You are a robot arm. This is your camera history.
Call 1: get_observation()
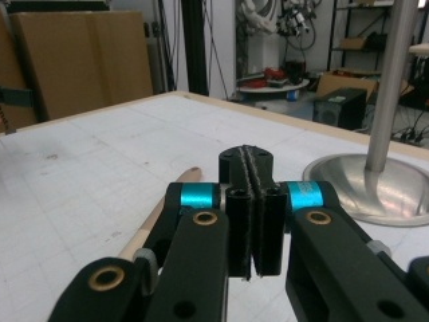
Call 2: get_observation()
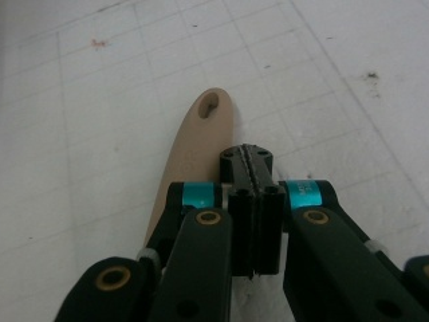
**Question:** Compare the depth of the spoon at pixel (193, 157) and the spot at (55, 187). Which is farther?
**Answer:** the spot at (55, 187)

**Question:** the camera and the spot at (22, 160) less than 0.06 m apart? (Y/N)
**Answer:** N

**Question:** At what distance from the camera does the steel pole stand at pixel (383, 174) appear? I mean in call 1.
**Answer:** approx. 0.31 m

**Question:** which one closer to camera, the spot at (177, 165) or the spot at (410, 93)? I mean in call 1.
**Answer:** the spot at (177, 165)

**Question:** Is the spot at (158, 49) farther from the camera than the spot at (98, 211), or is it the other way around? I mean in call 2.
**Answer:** the spot at (158, 49)

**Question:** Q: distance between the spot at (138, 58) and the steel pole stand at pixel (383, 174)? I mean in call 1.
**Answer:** approx. 2.03 m

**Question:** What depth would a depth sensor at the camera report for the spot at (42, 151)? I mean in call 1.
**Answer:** approx. 0.46 m

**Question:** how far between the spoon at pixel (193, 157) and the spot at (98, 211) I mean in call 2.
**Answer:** approx. 0.05 m

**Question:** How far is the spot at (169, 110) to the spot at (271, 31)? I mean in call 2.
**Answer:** approx. 0.06 m

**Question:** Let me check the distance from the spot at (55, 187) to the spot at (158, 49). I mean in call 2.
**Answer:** approx. 0.08 m

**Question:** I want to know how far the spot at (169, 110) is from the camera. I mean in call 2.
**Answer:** approx. 0.13 m

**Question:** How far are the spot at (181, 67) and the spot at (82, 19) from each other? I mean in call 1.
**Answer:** approx. 0.66 m

